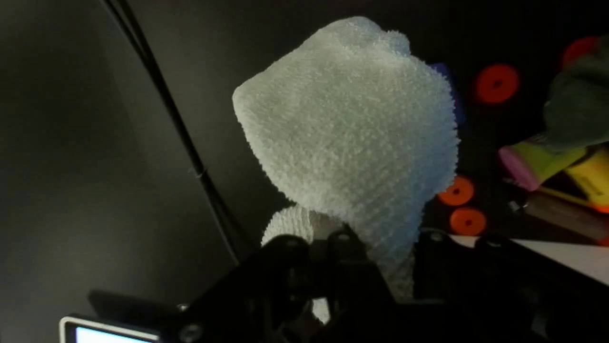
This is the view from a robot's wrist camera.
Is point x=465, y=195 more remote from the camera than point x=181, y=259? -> nope
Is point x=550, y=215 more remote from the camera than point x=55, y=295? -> nope
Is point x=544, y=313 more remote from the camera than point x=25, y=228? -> nope
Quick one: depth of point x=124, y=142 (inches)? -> 17.5
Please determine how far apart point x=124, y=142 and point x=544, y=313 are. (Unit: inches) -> 18.2
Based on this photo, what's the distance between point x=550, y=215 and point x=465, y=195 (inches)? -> 3.2
